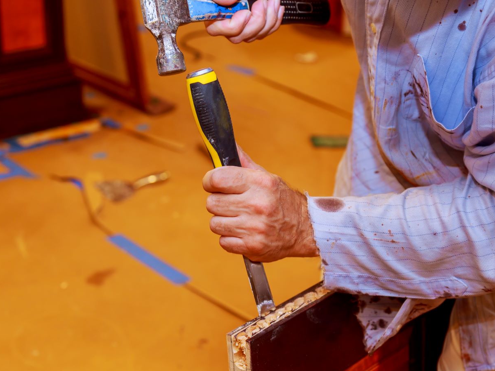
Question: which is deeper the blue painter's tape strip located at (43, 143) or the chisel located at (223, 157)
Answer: The blue painter's tape strip

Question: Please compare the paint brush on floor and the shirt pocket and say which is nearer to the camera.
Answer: The shirt pocket

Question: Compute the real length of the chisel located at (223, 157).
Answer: 0.25 metres

